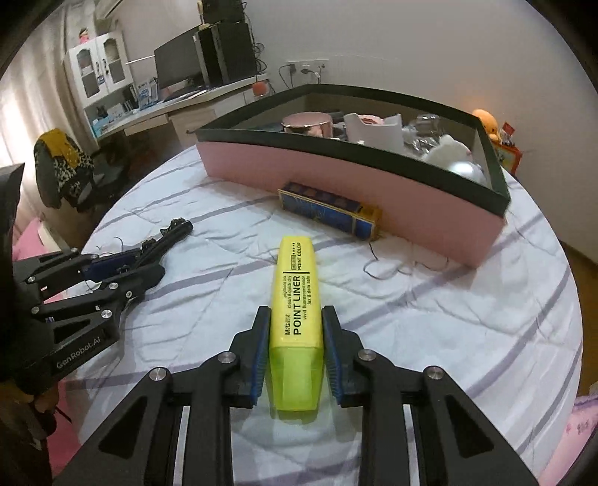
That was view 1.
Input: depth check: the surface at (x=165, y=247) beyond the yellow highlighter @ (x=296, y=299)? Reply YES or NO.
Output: YES
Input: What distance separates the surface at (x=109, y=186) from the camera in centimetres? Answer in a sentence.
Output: The range from the camera to the surface at (x=109, y=186) is 123.5 centimeters.
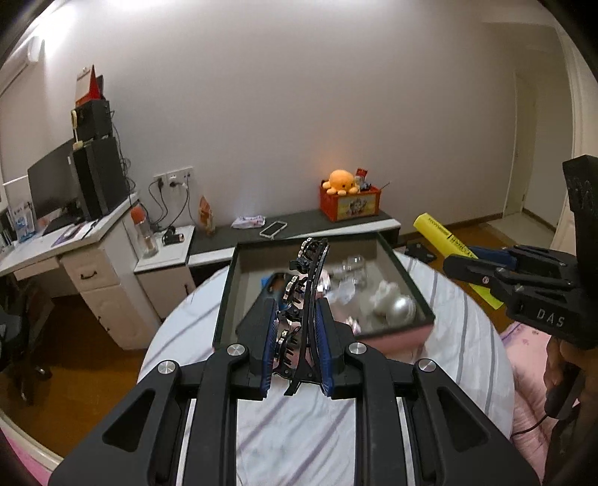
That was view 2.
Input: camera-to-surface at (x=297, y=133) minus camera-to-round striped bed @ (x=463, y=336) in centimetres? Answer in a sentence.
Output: Along the depth axis, the surface at (x=297, y=133) lies beyond the round striped bed @ (x=463, y=336) by 94.3 centimeters.
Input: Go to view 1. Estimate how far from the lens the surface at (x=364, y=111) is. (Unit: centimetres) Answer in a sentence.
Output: The surface at (x=364, y=111) appears at a camera distance of 28.7 centimeters.
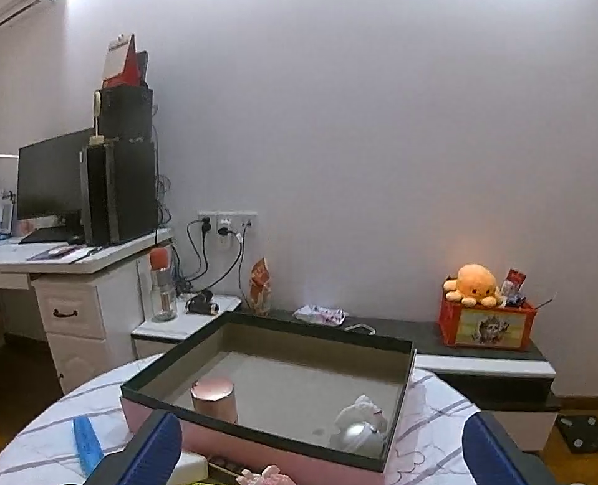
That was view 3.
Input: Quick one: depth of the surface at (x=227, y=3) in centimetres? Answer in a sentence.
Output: By my estimate, the surface at (x=227, y=3) is 134.4 centimeters from the camera.
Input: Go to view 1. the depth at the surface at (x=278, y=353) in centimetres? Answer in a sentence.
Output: Looking through the camera, the surface at (x=278, y=353) is about 9.9 centimeters away.
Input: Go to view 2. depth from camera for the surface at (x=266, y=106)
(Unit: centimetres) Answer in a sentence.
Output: Measured from the camera, the surface at (x=266, y=106) is 108.3 centimeters away.
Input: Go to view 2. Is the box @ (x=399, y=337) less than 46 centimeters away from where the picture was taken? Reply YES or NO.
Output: YES
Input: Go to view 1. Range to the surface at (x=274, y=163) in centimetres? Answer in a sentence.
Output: From the lens, the surface at (x=274, y=163) is about 17.4 centimeters away.
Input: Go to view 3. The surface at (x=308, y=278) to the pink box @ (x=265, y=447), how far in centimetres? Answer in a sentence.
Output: From the surface at (x=308, y=278) to the pink box @ (x=265, y=447) it is 120.7 centimeters.
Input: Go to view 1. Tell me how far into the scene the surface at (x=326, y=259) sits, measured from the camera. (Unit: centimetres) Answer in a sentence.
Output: The distance from the camera to the surface at (x=326, y=259) is 14.4 centimeters.
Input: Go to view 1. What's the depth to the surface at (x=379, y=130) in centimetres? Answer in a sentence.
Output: The z-distance from the camera to the surface at (x=379, y=130) is 16.0 centimeters.
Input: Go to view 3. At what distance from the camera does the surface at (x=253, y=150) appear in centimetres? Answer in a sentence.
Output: The image puts the surface at (x=253, y=150) at a depth of 144.2 centimeters.
